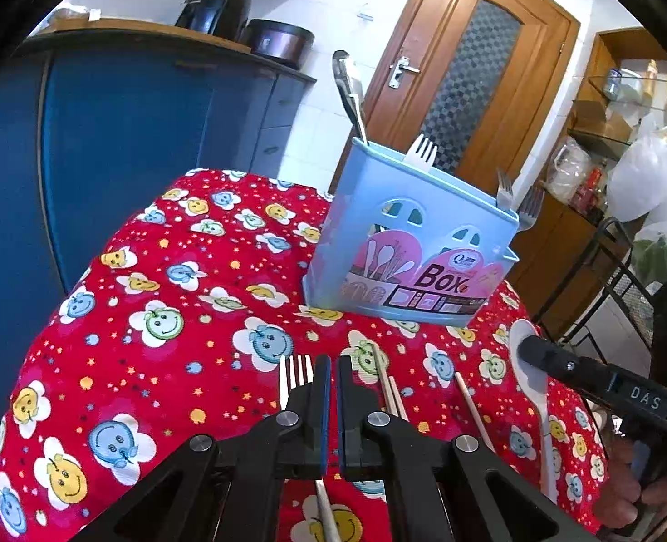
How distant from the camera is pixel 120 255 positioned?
0.662 ft

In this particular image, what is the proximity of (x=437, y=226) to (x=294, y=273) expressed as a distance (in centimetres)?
14.3

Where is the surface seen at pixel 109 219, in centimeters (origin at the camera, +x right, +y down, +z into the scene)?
(-45.2, -11.2, 42.6)

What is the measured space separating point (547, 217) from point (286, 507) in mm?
1260

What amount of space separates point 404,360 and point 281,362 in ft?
0.325

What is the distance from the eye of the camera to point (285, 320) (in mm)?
198

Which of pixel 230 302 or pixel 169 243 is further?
pixel 169 243

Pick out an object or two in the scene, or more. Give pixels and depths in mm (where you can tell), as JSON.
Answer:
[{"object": "counter", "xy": [149, 36]}, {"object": "metal fork", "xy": [296, 372]}, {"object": "pale blue utensil holder", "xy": [410, 261], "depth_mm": 205}, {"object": "white spoon", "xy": [542, 415]}, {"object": "long metal handle", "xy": [349, 84], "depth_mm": 204}, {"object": "white plastic fork", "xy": [421, 154], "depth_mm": 220}]

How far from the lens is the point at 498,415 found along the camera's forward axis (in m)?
0.193

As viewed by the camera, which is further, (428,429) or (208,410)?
(428,429)

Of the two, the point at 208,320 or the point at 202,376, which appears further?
the point at 208,320

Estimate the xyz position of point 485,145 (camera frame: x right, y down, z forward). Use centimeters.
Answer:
(75.2, -64.0, 115.2)

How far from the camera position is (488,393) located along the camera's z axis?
0.214 metres

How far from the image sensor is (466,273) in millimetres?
223

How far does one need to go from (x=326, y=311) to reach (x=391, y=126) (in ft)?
4.112

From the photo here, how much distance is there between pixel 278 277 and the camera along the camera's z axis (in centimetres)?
25.8

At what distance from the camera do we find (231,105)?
0.683 meters

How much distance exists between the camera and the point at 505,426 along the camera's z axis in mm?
184
